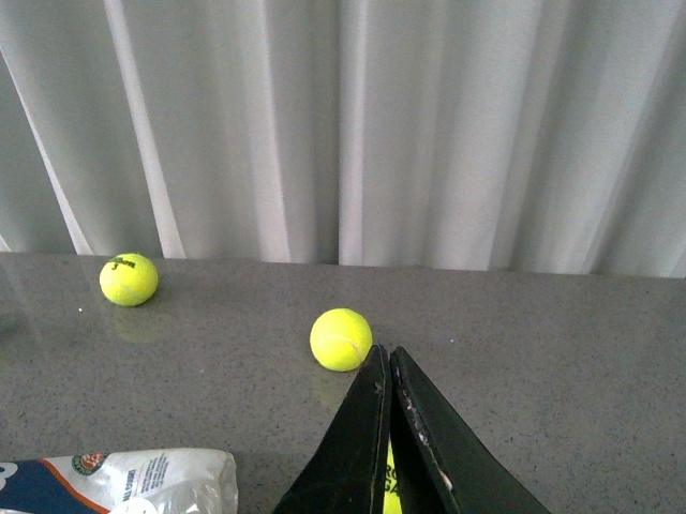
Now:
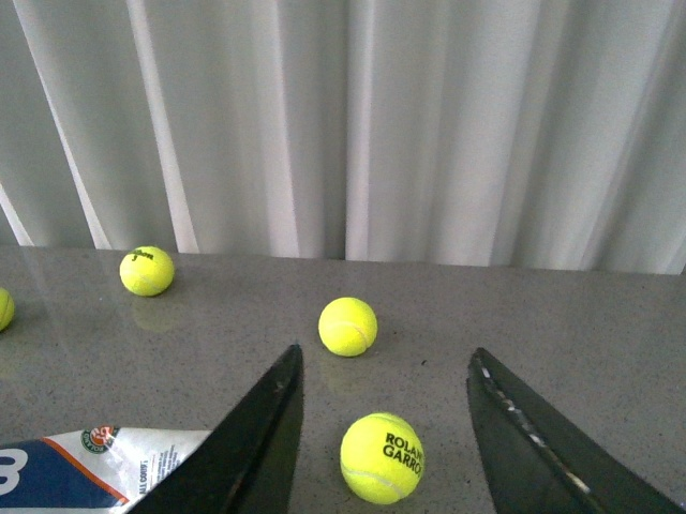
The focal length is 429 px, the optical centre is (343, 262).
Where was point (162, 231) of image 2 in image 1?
[146, 235]
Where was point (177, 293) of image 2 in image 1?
[161, 303]
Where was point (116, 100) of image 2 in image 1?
[94, 98]
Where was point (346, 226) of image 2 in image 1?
[339, 230]
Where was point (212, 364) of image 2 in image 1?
[197, 381]
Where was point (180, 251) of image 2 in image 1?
[165, 256]
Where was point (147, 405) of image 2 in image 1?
[126, 427]
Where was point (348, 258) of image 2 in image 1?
[342, 263]
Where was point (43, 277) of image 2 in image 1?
[19, 286]
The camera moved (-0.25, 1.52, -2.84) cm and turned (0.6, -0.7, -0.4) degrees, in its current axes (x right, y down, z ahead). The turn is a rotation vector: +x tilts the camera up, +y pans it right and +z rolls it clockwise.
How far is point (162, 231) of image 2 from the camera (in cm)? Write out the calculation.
Match in image 1: (146, 235)
Lens distortion: small
Without the rotation = (146, 235) rotated by (-0.6, 0.7, 0.4) degrees = (153, 238)
Shift in x = 153 - 162 = -9 px, too small to triangulate
Depth ~ 72.5 cm
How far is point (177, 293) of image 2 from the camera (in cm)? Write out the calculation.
Match in image 1: (161, 303)
Lens distortion: small
Without the rotation = (161, 303) rotated by (-0.6, 0.7, 0.4) degrees = (167, 306)
Shift in y = 306 - 293 = 13 px
Pixels from centre = 306 - 262 = 44 px
Depth = (focal length * move down - pixels from centre * move ahead) / shift = (429 * 1.52 - 44 * (-2.84)) / 13 = (652.08 - (-124.96)) / 13 = 777.04 / 13 = 59.8 cm
